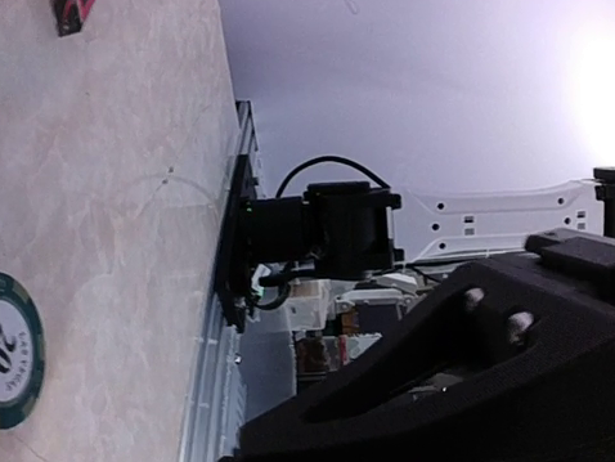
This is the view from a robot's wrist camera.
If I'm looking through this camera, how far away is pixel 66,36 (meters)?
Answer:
0.143 m
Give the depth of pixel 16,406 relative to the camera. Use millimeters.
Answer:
94 mm
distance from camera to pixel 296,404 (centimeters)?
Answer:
9.2 cm
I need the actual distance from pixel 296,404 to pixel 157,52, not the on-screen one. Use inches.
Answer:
8.8 in
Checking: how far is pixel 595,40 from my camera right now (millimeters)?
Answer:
516 mm
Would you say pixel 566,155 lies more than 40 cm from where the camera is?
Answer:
yes
